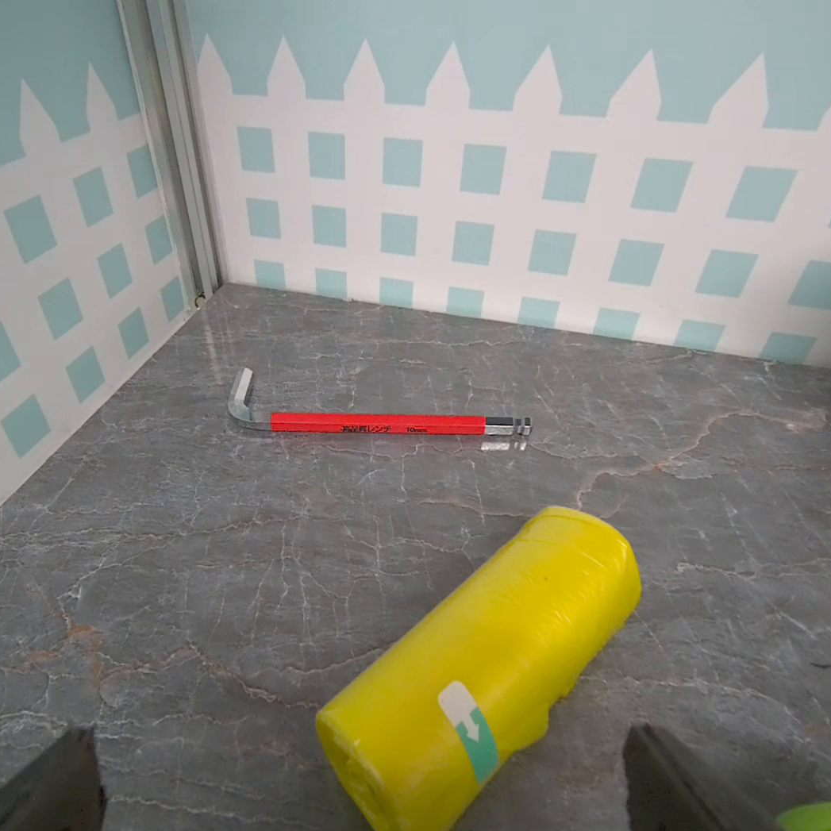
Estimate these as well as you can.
For the fingers to line up with the smooth yellow roll, the hand should shift 0.031 m to the right.
Judging by eye, the smooth yellow roll is 0.162 m from the camera.
